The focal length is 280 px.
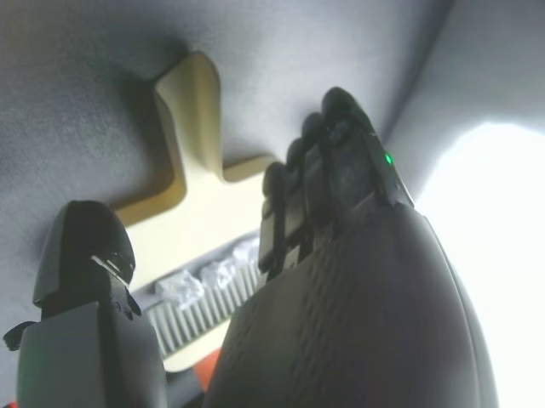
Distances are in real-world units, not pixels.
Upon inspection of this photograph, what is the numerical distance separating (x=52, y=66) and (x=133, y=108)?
0.119 feet

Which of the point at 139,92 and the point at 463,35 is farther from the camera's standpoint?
the point at 463,35

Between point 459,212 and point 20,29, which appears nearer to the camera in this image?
point 20,29

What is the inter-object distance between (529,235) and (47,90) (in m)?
0.394

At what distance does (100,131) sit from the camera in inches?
5.48

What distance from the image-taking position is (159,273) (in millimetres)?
250

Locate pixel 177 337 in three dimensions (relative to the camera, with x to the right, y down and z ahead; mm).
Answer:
(-127, 135, 313)

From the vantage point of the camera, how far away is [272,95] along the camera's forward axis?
0.196m

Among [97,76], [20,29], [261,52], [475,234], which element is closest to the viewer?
[20,29]

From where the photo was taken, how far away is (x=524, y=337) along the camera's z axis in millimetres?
345

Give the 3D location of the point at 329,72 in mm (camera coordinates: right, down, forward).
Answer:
(29, -112, 216)

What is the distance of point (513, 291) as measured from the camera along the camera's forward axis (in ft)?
1.072

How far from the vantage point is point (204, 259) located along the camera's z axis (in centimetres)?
28.3

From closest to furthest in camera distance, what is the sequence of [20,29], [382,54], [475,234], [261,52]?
[20,29] → [261,52] → [382,54] → [475,234]

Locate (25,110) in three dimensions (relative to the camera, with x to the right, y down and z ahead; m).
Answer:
(-0.111, -0.044, 0.114)

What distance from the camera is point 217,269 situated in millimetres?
289

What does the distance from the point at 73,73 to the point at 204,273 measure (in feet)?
0.687

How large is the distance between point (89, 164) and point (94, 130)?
0.020m

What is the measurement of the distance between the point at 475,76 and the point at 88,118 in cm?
31.1

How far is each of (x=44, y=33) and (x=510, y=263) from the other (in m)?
0.420

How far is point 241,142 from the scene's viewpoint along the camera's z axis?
20.7 centimetres

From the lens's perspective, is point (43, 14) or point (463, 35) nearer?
point (43, 14)

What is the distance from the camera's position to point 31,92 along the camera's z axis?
0.111 meters
